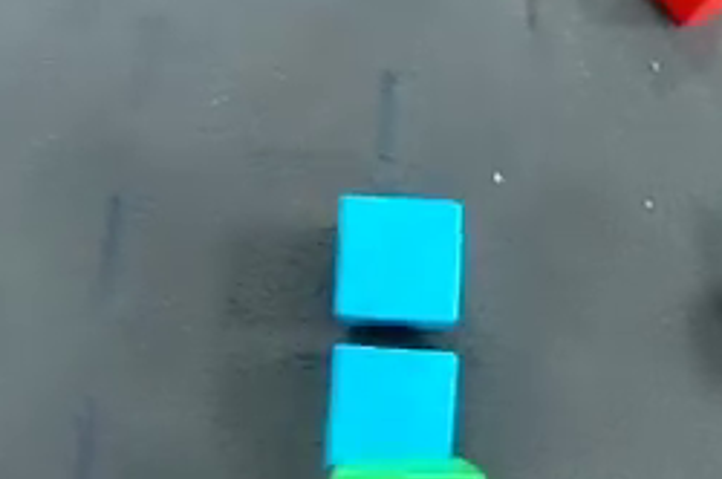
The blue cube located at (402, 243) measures 1.2 inches across.
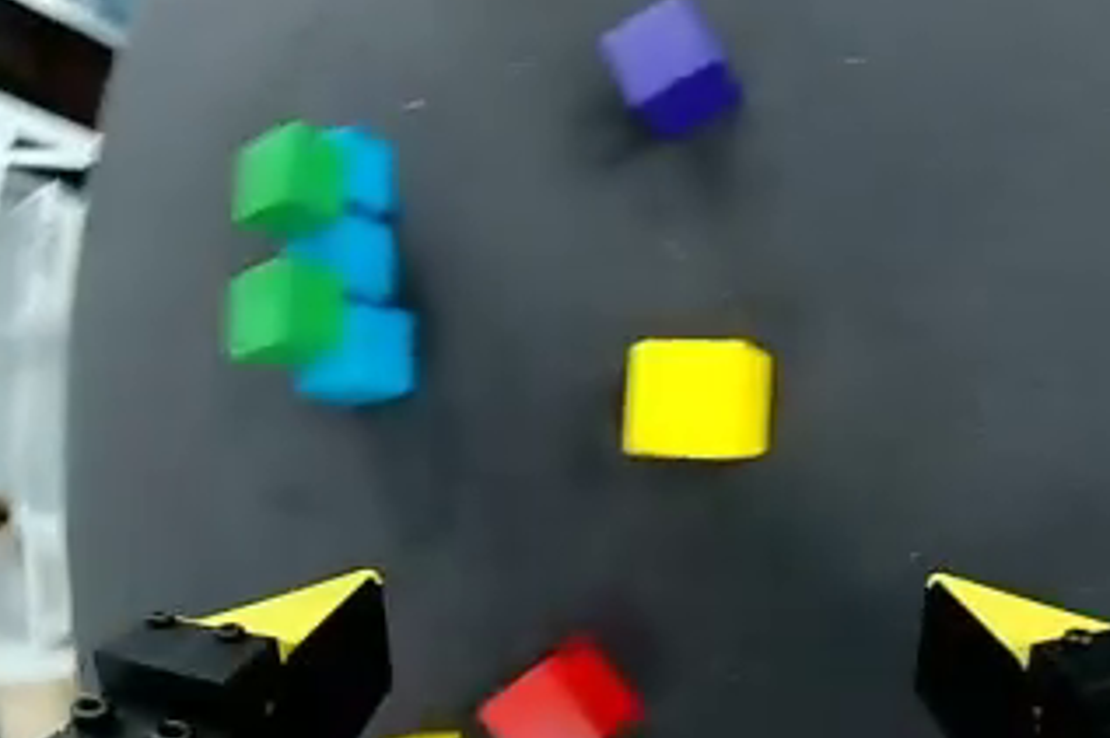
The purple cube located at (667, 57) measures 1.3 inches across.
